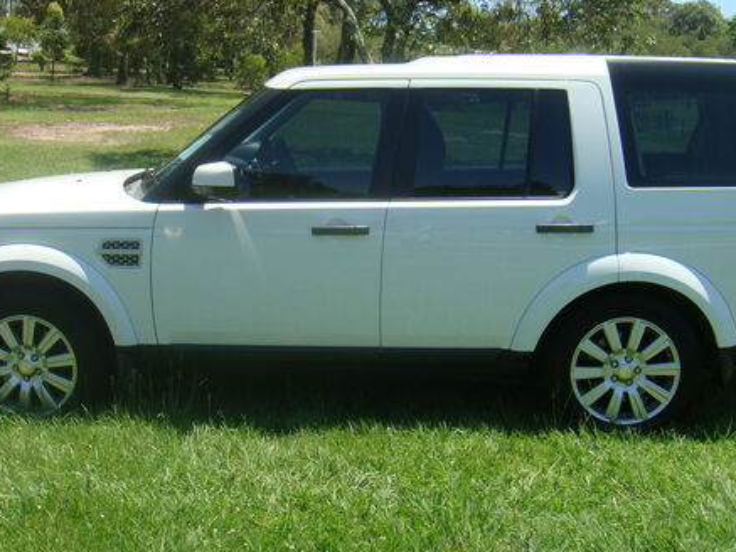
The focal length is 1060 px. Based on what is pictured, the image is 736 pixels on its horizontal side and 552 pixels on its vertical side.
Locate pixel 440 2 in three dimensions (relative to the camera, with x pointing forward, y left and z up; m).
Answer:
(18.73, -1.28, 4.83)

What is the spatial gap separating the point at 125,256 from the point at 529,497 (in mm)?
2261

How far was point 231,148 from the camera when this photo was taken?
5.29m

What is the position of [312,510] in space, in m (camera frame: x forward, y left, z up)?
(4.27, 0.22, -0.94)

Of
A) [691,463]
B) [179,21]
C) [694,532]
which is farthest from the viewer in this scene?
[179,21]

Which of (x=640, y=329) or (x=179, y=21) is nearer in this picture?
(x=640, y=329)

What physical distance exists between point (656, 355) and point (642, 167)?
933 millimetres

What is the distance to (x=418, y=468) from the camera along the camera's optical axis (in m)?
4.74

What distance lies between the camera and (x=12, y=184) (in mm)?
5981

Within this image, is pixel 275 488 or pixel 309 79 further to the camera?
pixel 309 79

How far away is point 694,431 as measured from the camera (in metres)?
5.40

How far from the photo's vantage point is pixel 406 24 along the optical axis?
60.5ft

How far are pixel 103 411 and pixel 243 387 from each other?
87cm

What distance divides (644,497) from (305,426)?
1.69 meters

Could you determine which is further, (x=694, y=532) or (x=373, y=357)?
(x=373, y=357)

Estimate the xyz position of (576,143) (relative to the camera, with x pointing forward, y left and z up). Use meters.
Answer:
(5.14, -1.01, 0.64)

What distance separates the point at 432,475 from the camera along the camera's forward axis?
4659 millimetres

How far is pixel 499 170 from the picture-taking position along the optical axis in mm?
5184

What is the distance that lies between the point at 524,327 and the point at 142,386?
6.48ft

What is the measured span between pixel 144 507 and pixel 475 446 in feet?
5.27

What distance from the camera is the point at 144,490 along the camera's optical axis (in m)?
4.41

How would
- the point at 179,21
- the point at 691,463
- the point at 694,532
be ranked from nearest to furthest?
the point at 694,532 → the point at 691,463 → the point at 179,21

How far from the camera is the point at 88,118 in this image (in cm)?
3333
